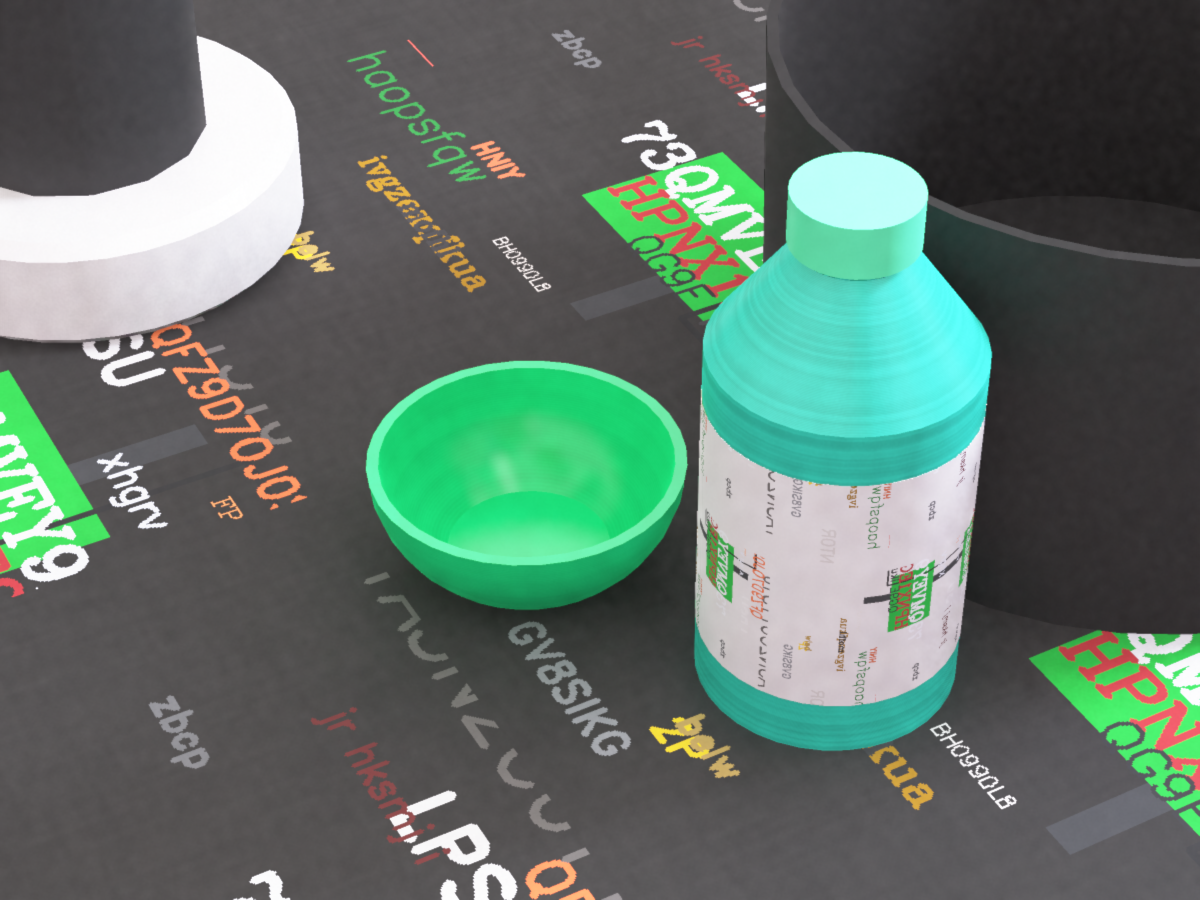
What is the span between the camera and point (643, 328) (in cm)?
76.7

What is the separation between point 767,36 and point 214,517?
0.192m

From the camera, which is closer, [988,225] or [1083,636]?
[988,225]

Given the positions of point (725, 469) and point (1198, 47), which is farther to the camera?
point (1198, 47)

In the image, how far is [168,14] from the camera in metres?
0.743

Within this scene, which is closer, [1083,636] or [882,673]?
[882,673]

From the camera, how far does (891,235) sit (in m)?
0.565

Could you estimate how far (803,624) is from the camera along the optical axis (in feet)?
2.008

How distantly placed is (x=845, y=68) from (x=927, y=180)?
0.063 m

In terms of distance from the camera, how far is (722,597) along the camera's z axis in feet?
2.050

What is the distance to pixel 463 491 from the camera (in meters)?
0.701

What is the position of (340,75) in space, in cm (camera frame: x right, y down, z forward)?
(-8.5, -12.3, 87.5)

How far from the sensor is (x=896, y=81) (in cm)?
76.7

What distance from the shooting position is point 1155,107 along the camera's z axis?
2.592ft

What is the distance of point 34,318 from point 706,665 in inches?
9.12

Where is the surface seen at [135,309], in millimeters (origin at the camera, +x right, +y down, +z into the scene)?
(-132, -40, 755)

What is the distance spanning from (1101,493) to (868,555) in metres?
0.075

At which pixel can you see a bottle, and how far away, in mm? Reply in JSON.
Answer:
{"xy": [838, 469], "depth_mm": 581}
